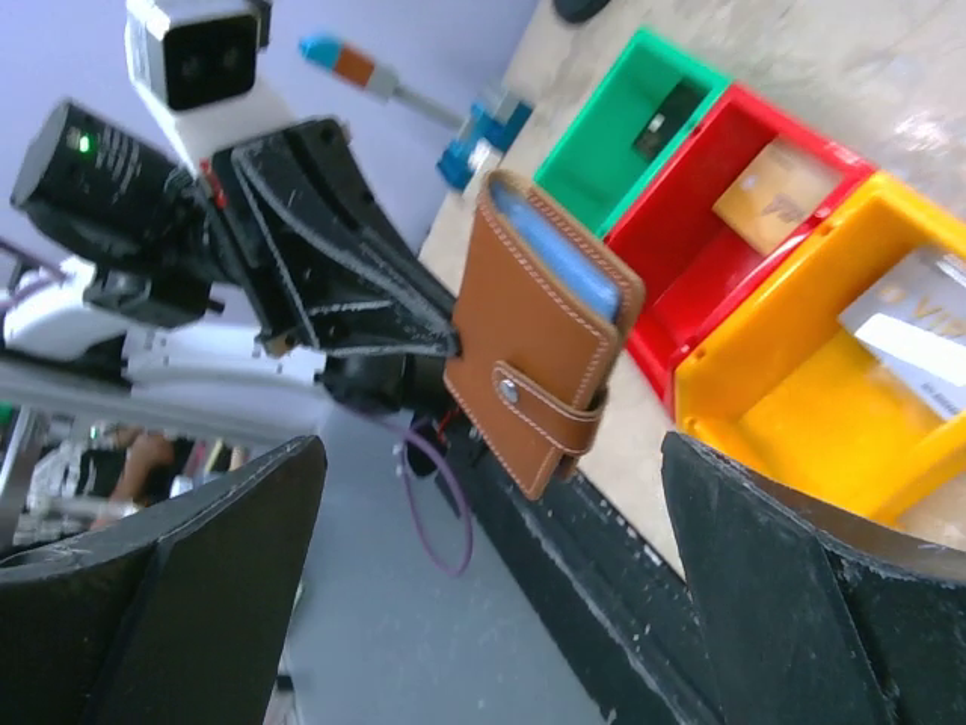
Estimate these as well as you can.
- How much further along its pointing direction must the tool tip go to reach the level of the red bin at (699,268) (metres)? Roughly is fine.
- 0.26 metres
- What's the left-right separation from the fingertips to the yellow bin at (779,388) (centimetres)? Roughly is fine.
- right by 18 centimetres
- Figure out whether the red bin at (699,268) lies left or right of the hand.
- right
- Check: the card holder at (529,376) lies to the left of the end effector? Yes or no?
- no
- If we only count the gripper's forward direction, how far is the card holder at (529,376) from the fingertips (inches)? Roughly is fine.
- 2 inches
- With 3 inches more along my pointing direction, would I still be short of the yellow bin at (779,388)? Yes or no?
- yes
